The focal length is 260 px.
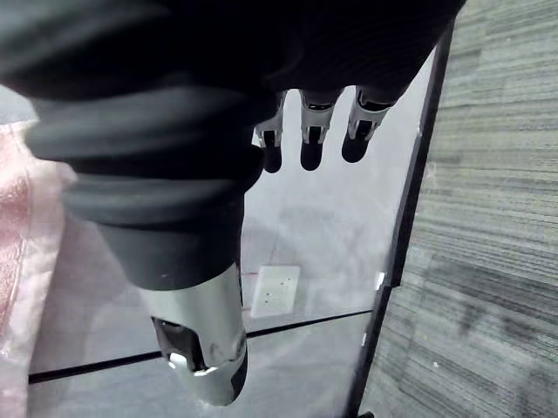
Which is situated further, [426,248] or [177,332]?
[426,248]

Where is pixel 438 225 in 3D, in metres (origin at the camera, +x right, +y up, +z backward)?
(0.387, -0.015, -0.612)

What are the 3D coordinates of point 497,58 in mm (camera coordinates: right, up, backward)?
(487, 346, -557)

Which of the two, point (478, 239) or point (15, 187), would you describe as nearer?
point (15, 187)

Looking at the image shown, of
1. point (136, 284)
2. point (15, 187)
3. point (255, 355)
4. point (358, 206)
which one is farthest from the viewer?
point (358, 206)

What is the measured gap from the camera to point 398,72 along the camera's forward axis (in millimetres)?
81

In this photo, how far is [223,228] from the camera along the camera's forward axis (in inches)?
2.43

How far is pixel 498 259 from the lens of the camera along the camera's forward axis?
520 millimetres

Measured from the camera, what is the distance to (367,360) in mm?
690

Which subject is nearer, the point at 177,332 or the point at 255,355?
the point at 177,332

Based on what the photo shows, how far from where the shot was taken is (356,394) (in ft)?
2.276

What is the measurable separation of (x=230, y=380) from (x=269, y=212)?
1.152 ft

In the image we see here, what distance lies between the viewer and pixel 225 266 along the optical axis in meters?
0.067

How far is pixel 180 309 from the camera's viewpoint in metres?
0.064

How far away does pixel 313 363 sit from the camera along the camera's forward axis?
1.843 feet

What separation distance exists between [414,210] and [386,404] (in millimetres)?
489

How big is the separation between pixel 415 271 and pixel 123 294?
2.030 ft

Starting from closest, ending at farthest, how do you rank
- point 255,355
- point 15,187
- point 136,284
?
point 136,284
point 15,187
point 255,355

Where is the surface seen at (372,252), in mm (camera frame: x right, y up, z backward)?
(252, -84, -656)

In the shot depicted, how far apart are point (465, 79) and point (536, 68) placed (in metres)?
0.127

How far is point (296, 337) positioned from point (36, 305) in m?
0.415

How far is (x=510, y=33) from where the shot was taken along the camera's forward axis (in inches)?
21.31

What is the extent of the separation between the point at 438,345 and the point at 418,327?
5.2cm
